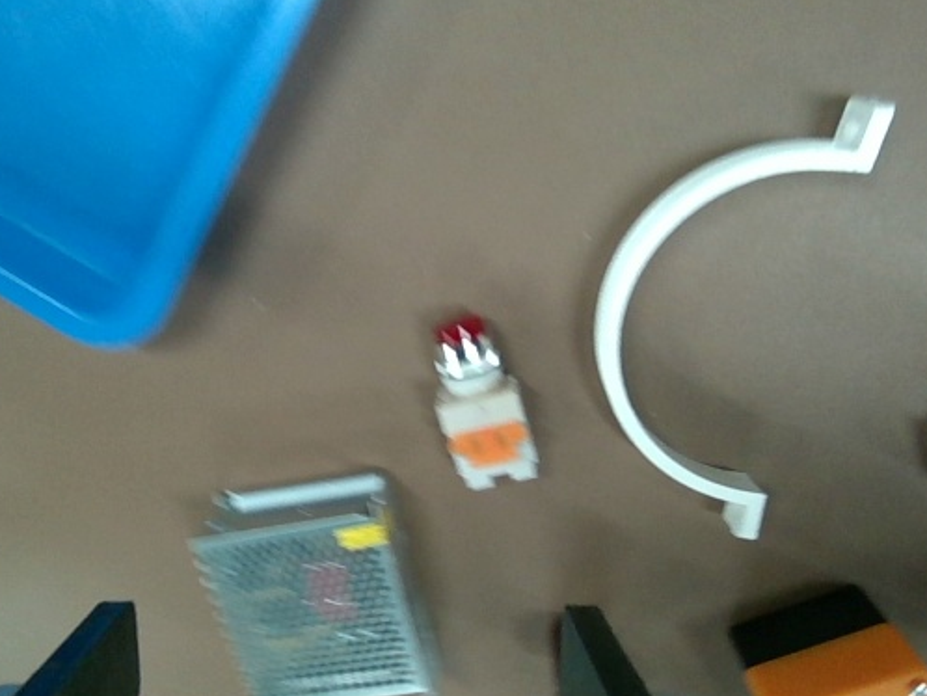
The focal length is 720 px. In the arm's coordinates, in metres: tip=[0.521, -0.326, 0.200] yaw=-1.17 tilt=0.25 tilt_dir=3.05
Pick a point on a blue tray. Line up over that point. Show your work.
Blue tray: at (36, 95)
Spot straight below the gripper: (422, 373)
Offset right in the image: about -0.180 m
Offset up in the image: about 0.136 m
Image right, in the arm's axes = (cos(yaw), sin(yaw)) = (cos(-1.17), sin(-1.17)) = (0.390, -0.921)
Image up, in the arm's axes = (-sin(yaw), cos(yaw)) = (0.921, 0.390)
Move = offset right * image right + offset up * image up = -0.180 * (0.390, -0.921) + 0.136 * (0.921, 0.390) = (0.055, 0.219) m
New position = tip + move = (0.521, -0.326) + (0.055, 0.219) = (0.576, -0.107) m
Distance to move = sqrt(0.055^2 + 0.219^2) = 0.226 m
Already lined up (within 0.02 m)? 0.226 >= 0.02, so no
